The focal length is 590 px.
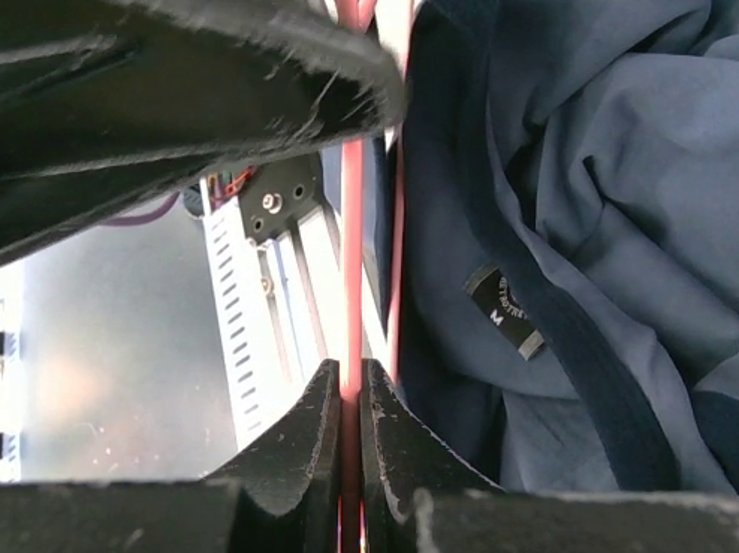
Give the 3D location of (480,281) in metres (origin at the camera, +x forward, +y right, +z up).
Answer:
(0.236, 0.045, -0.002)

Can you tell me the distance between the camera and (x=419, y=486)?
0.247 ft

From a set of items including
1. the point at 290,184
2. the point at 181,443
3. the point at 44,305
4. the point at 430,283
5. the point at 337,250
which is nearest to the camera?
the point at 430,283

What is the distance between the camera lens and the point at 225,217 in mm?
425

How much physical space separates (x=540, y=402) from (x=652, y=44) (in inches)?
5.10

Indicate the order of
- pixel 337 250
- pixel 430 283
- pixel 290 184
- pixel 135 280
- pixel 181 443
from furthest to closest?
pixel 135 280, pixel 181 443, pixel 290 184, pixel 337 250, pixel 430 283

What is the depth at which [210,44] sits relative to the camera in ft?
0.234

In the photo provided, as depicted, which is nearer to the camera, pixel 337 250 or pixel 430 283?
pixel 430 283

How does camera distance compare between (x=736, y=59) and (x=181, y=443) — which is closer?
(x=736, y=59)

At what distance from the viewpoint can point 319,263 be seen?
1.158 feet

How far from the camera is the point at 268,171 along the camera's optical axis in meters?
0.390

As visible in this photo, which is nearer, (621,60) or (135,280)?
(621,60)

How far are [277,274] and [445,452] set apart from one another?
296 millimetres

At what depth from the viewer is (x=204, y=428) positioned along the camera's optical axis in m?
0.391

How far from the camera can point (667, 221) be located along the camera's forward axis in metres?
0.190

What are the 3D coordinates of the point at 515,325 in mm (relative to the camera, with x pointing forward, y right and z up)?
(224, 56, -19)

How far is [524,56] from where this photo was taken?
0.728 ft

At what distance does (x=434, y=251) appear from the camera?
24.7 cm

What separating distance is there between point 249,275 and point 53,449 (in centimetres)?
30.5

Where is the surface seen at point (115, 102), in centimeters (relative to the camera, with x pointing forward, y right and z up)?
(7.9, -3.4, 2.3)

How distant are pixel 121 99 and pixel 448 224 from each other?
0.178 metres

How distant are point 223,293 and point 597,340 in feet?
0.947

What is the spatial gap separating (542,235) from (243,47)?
178 mm
